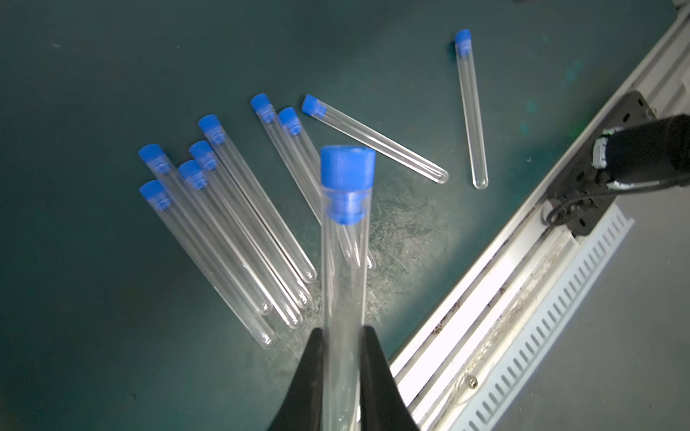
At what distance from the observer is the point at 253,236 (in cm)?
20.4

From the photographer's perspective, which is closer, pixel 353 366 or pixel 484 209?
pixel 353 366

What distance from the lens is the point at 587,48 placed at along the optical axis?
0.30m

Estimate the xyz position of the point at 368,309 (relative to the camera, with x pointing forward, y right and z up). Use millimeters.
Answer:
(227, 25, -88)

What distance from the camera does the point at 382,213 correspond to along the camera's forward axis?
0.767 feet

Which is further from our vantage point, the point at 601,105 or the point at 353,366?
the point at 601,105

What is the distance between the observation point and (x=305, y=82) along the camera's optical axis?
222 mm

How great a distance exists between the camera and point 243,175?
8.08 inches

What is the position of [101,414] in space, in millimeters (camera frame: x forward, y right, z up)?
(177, -177, -142)

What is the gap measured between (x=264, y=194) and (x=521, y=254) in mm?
279

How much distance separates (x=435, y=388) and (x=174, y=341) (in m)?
0.24

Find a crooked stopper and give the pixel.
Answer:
[347,175]

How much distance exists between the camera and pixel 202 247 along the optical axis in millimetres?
197

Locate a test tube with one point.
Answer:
(343, 265)

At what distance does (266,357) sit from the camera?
0.20 meters

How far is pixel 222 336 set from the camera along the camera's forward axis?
198 mm

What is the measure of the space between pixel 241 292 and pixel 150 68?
0.610 ft

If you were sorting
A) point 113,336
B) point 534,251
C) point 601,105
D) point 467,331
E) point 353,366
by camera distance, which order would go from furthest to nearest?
point 601,105
point 534,251
point 467,331
point 113,336
point 353,366

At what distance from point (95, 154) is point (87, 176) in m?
0.02
